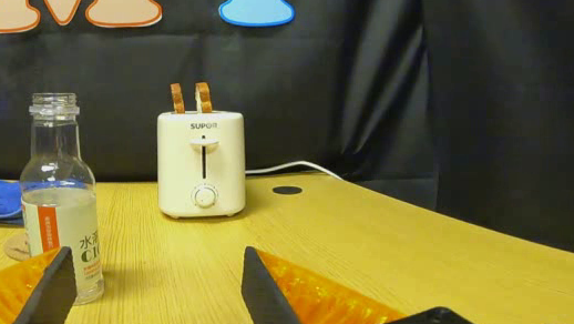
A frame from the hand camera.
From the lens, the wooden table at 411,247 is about 0.411m away.
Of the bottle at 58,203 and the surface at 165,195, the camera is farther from the surface at 165,195.
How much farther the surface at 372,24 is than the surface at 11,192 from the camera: 0.353m.
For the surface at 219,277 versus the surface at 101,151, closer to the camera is the surface at 219,277.
